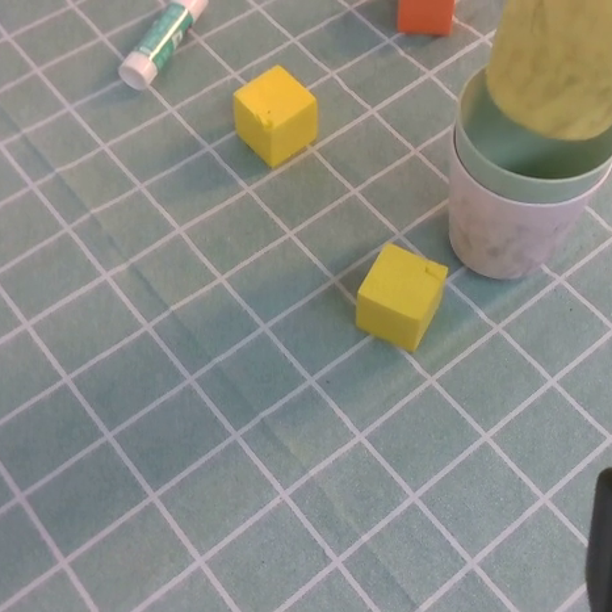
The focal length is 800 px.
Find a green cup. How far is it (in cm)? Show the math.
Pixel: (527, 167)
Edges: (457, 120), (607, 171)
Apparent size = sqrt((607 - 457)^2 + (171 - 120)^2) = 158 px
Real size ≈ 7.0 cm
Distance = focal length * real size / apparent size = 800 * 7.0 / 158 = 35.4 cm
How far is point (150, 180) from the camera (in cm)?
47.1
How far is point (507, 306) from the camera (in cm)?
43.3
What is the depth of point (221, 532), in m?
0.373
